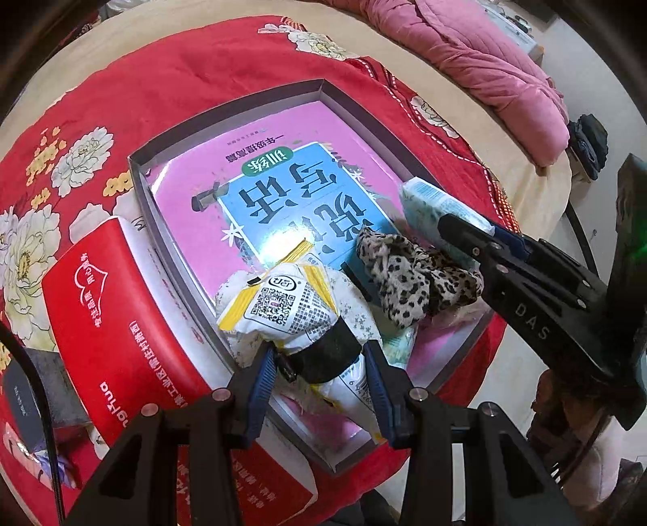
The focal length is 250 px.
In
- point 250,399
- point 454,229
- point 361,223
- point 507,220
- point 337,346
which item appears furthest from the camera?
point 507,220

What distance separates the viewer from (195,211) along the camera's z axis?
0.589 feet

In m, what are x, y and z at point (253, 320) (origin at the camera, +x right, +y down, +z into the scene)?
(-0.027, 0.015, 0.095)

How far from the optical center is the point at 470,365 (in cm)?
20.4

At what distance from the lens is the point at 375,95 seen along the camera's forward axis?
0.830ft

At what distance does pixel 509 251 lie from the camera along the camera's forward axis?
10.9cm

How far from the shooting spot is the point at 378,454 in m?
0.17

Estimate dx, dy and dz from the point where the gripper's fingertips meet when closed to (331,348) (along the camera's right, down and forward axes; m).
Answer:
(0.005, -0.007, -0.027)

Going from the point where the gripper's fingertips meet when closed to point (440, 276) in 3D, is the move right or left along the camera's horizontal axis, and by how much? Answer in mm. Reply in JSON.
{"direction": "right", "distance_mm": 77}

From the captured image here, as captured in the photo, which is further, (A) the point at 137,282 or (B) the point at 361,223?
(B) the point at 361,223

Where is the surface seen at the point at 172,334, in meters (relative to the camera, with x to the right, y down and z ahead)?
(-0.065, 0.023, 0.093)

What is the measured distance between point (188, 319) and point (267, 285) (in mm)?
57

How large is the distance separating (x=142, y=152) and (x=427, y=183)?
243 mm

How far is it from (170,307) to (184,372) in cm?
3.4

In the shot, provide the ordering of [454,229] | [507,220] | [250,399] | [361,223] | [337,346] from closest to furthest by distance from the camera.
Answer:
[250,399], [337,346], [454,229], [361,223], [507,220]

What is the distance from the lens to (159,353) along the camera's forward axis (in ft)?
0.28

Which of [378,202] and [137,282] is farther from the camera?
[378,202]

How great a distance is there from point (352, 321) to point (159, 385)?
0.10m

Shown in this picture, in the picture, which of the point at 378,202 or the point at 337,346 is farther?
the point at 378,202

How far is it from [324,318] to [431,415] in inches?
2.27

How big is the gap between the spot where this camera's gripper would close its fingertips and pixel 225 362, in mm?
59

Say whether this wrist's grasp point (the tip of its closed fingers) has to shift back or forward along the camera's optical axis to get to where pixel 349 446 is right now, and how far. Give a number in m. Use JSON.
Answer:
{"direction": "forward", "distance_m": 0.022}

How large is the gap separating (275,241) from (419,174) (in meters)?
0.15

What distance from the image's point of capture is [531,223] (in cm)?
28.2

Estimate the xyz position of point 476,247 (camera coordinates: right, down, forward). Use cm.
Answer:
(9.3, -2.1, 12.6)

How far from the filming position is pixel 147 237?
0.527ft

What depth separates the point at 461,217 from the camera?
0.472 ft
